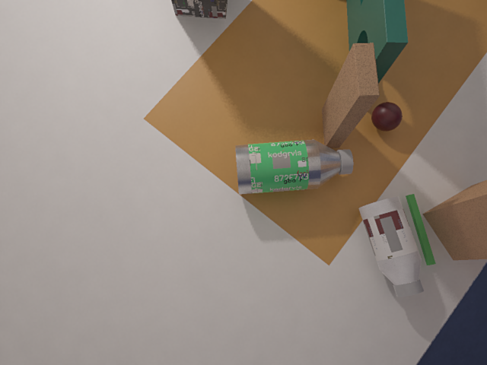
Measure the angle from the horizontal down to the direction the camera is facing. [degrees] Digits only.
77
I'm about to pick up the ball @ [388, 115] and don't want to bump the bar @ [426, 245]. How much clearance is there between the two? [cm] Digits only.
8
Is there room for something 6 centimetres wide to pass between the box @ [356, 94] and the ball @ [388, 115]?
No.
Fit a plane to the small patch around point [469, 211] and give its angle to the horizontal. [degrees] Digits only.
90
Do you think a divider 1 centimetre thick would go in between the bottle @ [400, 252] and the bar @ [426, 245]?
Yes.
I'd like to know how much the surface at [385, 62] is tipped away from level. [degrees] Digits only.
90
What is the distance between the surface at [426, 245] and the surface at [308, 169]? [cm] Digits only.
18
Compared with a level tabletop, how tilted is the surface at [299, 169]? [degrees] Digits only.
23
